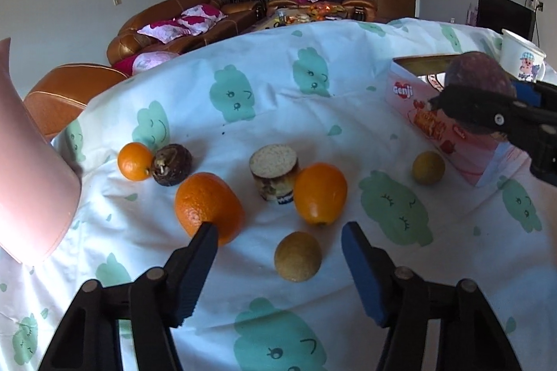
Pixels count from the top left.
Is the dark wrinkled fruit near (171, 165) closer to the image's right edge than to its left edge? no
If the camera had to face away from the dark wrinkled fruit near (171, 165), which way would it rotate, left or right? right
